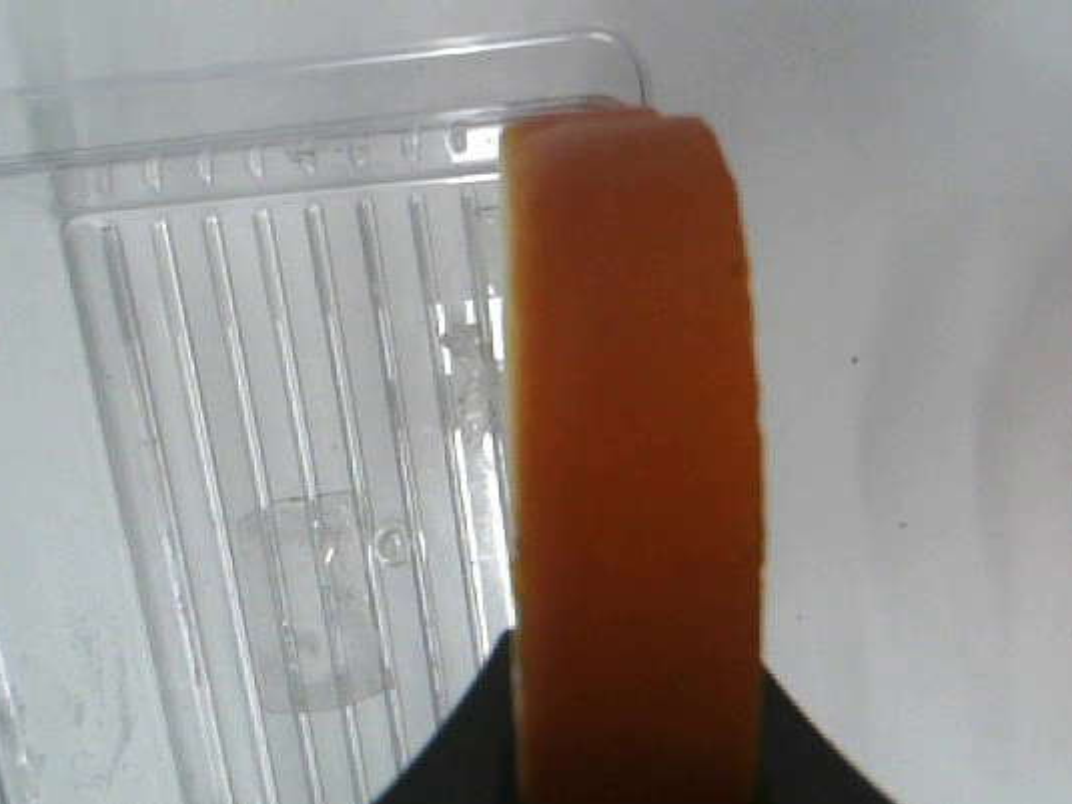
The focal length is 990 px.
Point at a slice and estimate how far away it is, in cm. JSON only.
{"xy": [634, 375], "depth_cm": 8.1}
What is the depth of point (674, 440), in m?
0.081
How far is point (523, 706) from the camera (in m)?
0.081
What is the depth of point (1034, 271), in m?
0.215
